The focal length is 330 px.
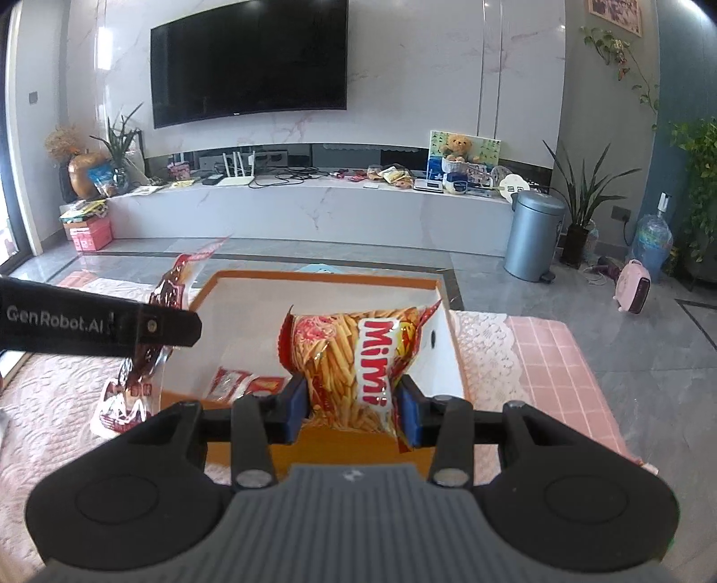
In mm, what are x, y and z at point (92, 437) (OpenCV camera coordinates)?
(-333, 171, 304)

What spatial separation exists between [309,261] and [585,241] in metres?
1.52

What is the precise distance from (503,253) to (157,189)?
2045mm

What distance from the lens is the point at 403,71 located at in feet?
4.70

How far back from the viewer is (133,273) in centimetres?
151.1

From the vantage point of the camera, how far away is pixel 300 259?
1.60m

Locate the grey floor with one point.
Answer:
[650,359]

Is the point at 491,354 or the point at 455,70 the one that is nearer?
the point at 491,354

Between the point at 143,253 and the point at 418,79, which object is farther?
the point at 143,253

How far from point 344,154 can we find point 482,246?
90.2 cm

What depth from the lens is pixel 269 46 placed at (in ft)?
4.33

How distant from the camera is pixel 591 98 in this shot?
1.29m

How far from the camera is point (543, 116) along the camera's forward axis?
1429mm

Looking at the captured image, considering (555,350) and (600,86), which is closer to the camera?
(555,350)

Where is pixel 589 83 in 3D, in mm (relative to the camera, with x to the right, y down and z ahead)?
(1338, -1247, 1246)

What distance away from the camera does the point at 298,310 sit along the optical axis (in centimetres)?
44.0

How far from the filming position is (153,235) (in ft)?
6.00

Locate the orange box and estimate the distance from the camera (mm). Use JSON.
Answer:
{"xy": [313, 453], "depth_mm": 266}

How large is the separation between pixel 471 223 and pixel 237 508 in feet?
5.61
